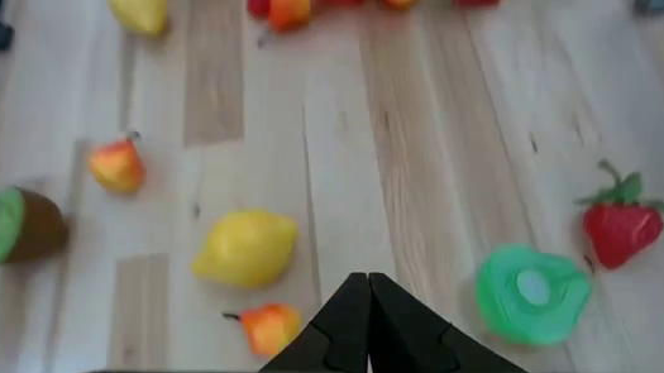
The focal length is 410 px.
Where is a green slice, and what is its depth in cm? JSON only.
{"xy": [533, 291], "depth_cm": 19.5}
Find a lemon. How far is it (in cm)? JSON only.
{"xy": [245, 248], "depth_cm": 21.6}
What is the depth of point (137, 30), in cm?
32.0
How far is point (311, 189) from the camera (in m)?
0.261
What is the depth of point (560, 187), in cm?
23.3
